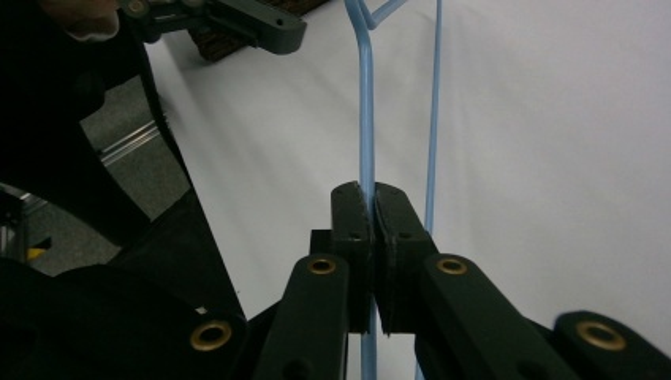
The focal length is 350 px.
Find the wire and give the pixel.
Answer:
(364, 102)

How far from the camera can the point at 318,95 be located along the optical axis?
285 millimetres

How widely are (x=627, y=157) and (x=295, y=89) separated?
23.7 centimetres

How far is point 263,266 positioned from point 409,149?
12.6cm

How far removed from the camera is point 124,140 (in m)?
1.353

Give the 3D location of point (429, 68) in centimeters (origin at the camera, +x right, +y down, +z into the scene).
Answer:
(7.5, -9.6, 27.2)

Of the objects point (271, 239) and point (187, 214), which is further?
point (187, 214)

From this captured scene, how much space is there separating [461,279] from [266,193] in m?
0.198

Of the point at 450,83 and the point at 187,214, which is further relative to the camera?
the point at 187,214

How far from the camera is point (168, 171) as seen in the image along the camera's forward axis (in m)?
1.220

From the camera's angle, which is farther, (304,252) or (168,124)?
(168,124)

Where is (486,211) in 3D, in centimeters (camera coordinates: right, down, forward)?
(9.1, 1.3, 20.5)

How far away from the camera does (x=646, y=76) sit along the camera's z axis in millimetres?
224

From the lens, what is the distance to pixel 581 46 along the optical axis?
0.814ft

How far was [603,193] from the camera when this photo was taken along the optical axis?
19.4cm

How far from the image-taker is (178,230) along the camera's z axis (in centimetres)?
38.3

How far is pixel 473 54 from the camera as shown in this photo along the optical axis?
0.268 metres

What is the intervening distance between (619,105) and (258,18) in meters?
0.228
